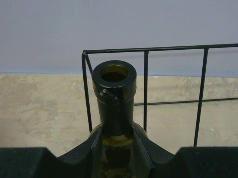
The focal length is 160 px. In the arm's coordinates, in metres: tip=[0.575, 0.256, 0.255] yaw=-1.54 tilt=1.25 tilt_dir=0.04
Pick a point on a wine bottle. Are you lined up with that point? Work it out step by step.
Wine bottle: at (115, 92)
Going straight down, the gripper lands at: (118, 130)
Error right in the picture ≈ 0.000 m
Error up in the picture ≈ 0.007 m
Picture right, in the arm's axes = (cos(yaw), sin(yaw)) = (cos(-1.54), sin(-1.54)) = (0.031, -1.000)
Picture up, in the arm's axes = (-sin(yaw), cos(yaw)) = (1.000, 0.031)
Move = error right * picture right + error up * picture up = 0.000 * (0.031, -1.000) + 0.007 * (1.000, 0.031) = (0.007, 0.000) m
New position = tip + move = (0.575, 0.256) + (0.007, 0.000) = (0.582, 0.256) m
Length of the move = sqrt(0.007^2 + 0.000^2) = 0.007 m
Lined up (within 0.02 m)? 0.007 < 0.02, so yes
